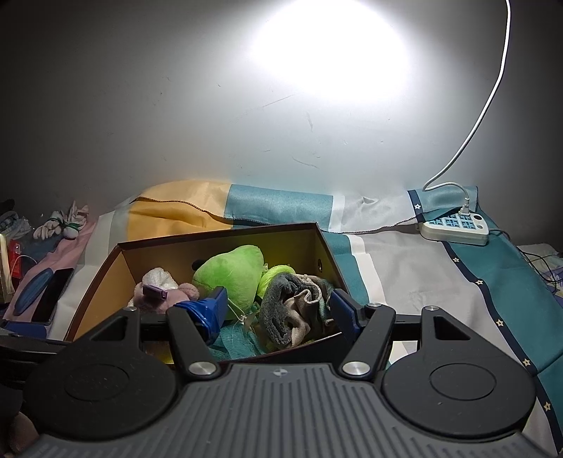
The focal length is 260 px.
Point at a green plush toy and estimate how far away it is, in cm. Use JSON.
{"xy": [237, 269], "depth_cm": 30.6}
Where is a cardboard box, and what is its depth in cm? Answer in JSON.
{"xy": [298, 245], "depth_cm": 40.4}
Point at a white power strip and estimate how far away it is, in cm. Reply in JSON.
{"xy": [470, 229], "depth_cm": 46.2}
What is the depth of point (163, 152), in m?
0.57
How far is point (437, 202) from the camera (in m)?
0.54
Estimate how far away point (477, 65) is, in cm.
41.8
